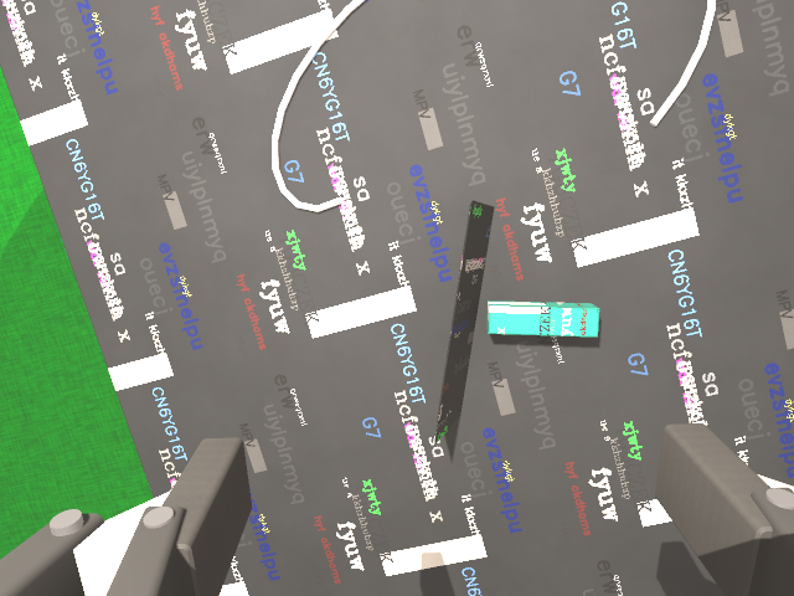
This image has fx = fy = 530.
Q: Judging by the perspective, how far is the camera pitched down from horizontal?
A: 80°
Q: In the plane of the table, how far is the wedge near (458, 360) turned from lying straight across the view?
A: 82°
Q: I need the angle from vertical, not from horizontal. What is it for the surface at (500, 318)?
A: 90°
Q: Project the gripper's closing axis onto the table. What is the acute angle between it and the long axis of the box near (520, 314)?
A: 2°
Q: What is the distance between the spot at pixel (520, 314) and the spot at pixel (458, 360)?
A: 4cm
